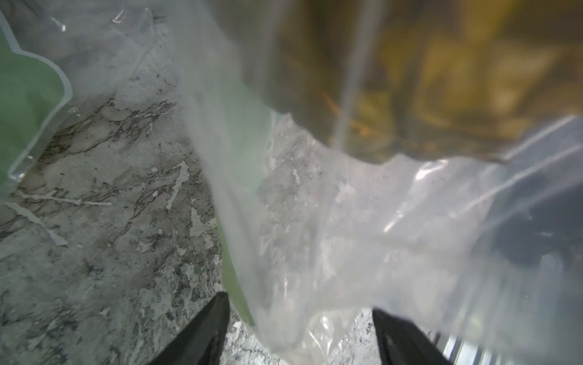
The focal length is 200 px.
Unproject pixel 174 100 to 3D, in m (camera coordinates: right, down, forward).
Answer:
(-0.135, -0.087, 0.223)

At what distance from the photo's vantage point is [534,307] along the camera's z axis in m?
0.29

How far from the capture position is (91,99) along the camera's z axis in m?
0.20

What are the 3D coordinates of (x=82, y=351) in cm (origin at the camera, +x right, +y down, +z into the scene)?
(-16.0, 11.4, 15.0)

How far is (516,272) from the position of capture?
0.965ft

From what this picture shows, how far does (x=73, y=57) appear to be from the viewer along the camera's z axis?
0.20 metres

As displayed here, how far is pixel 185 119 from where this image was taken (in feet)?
0.72

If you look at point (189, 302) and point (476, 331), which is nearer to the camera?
point (189, 302)

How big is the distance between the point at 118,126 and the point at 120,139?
0.01m

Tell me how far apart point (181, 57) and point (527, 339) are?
21.75 inches

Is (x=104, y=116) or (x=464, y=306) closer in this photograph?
(x=104, y=116)

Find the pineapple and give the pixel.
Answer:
(442, 79)

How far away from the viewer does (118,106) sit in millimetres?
204

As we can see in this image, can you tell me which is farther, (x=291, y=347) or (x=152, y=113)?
(x=152, y=113)

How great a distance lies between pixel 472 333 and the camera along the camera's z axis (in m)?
0.25

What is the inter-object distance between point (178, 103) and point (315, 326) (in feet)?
0.85

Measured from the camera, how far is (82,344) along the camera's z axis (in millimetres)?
151

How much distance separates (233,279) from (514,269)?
15.35 inches
